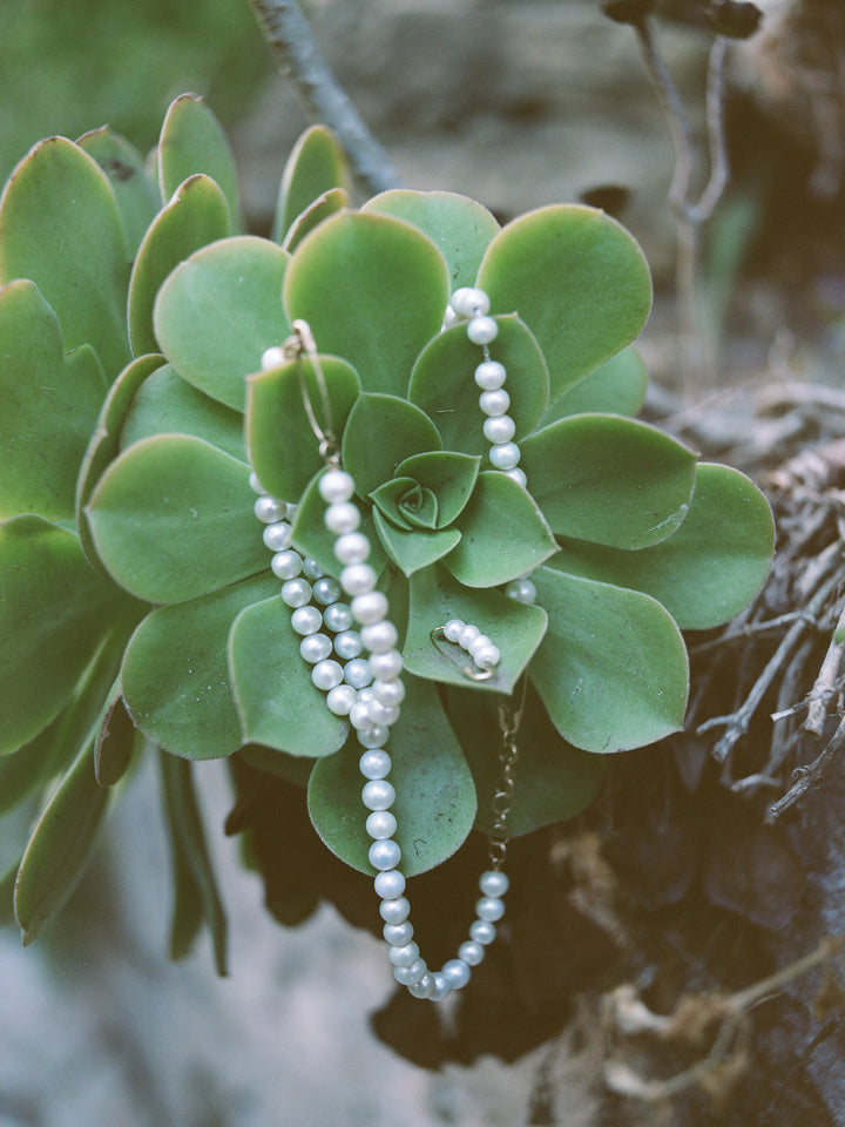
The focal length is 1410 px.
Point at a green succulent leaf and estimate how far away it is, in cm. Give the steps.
Location: (695, 554)
Opposite edges: (552, 566), (772, 528)
Span in pixels = √((772 − 552)² + (566 − 528)²) = 223 px
Physical span ≈ 4.2 cm
Distance from the camera = focal length × physical span / span in pixels = 1410 × 4.2 / 223 = 26.6 cm
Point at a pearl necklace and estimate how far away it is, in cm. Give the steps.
Location: (379, 658)
Opposite edges: (303, 323), (432, 998)
Span in pixels = √((432 − 303)² + (998 − 323)²) = 687 px
Physical span ≈ 12.3 cm
Distance from the camera = focal length × physical span / span in pixels = 1410 × 12.3 / 687 = 25.2 cm
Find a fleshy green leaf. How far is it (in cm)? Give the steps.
Location: (190, 865)
Opposite edges: (169, 755), (218, 973)
Span in pixels = √((218 − 169)² + (973 − 755)²) = 223 px
Physical span ≈ 4.9 cm
Distance from the camera = focal length × physical span / span in pixels = 1410 × 4.9 / 223 = 31.0 cm
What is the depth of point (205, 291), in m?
0.25
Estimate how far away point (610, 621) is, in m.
0.26
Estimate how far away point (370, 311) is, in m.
0.25
